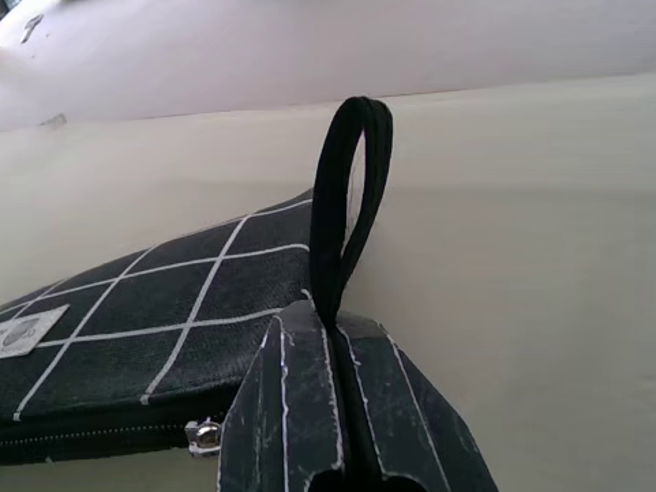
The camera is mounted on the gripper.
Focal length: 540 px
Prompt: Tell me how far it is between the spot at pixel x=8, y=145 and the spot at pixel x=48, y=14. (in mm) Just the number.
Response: 270

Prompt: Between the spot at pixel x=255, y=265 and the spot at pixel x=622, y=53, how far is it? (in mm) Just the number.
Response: 153

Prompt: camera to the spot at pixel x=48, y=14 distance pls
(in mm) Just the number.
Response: 579

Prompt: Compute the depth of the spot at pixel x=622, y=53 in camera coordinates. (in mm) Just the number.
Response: 202

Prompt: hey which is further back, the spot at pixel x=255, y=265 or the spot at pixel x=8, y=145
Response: spot at pixel x=8, y=145

